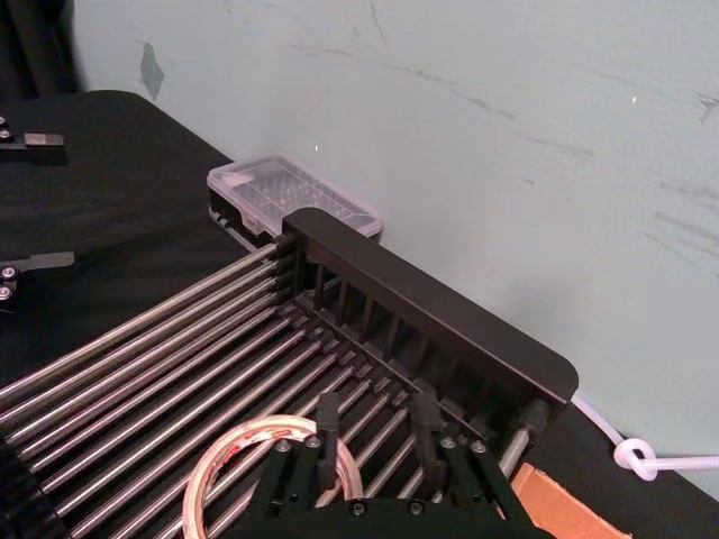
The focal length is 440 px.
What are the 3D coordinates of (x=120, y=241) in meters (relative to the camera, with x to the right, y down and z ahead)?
(-0.225, -0.032, 0.409)

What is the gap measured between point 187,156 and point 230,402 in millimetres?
365

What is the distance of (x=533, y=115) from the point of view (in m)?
0.28

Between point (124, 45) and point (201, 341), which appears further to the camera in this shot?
point (124, 45)

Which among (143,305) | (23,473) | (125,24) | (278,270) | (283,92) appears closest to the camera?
(23,473)

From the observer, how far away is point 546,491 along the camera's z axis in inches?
9.89

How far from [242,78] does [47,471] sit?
40.8 cm

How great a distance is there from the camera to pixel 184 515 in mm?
218

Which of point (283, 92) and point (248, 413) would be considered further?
point (283, 92)

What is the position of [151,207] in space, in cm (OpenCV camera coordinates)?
(-21.9, -7.2, 45.7)

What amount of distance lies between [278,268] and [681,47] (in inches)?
10.46

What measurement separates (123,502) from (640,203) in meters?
0.33

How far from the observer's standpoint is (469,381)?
0.28 metres

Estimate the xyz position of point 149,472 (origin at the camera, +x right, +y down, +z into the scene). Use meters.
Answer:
(-0.118, 0.109, 0.243)

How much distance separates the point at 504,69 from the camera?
0.28m

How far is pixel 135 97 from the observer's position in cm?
66.5

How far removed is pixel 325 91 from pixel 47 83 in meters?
0.68

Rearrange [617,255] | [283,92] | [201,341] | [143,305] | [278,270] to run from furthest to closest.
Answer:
[283,92], [143,305], [278,270], [201,341], [617,255]

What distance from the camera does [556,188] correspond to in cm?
28.4

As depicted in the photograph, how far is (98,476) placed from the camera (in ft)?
0.79

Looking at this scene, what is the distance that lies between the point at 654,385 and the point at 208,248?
0.38m

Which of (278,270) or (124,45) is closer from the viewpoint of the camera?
(278,270)

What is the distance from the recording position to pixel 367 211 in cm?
41.4
